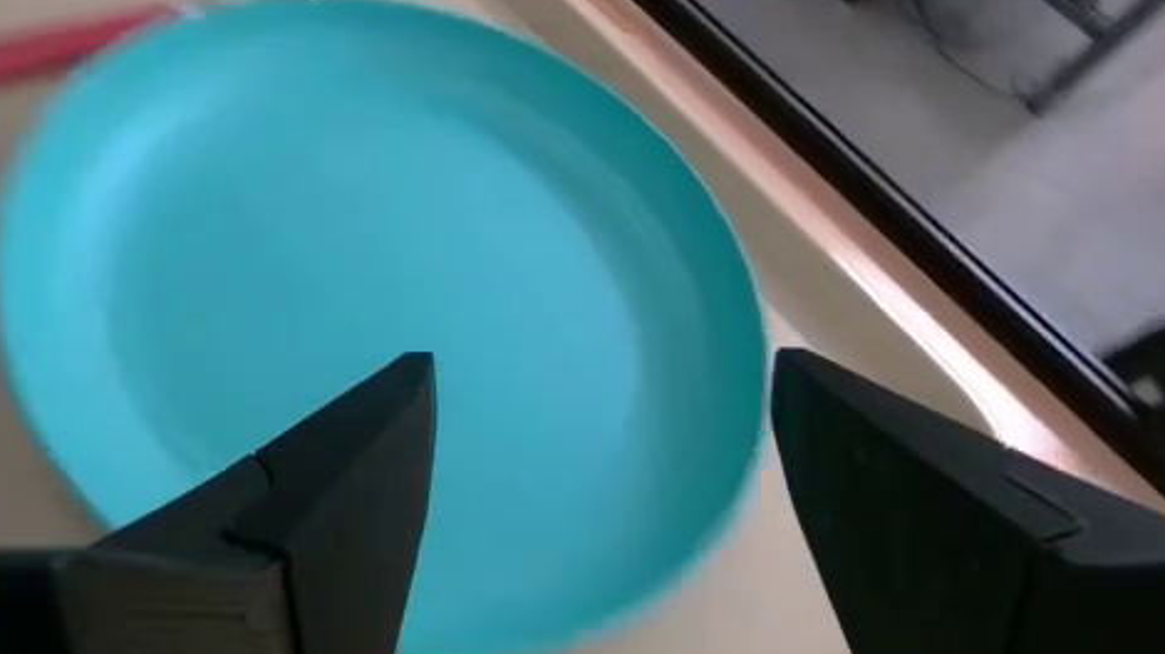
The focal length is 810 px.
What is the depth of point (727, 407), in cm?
28.2
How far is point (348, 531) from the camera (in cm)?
6.9
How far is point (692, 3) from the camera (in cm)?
46.1
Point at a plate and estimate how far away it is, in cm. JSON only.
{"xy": [333, 184], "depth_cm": 29.7}
